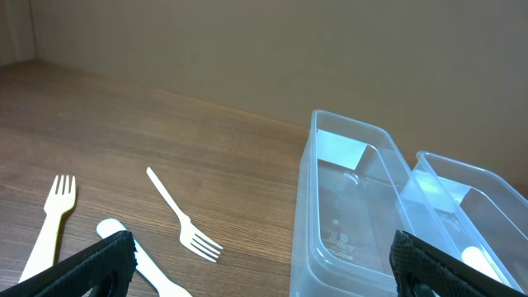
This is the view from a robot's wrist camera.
Prompt: From fingertips to the cream fork located at [49, 223], what's the distance?
Response: approximately 27.5 centimetres

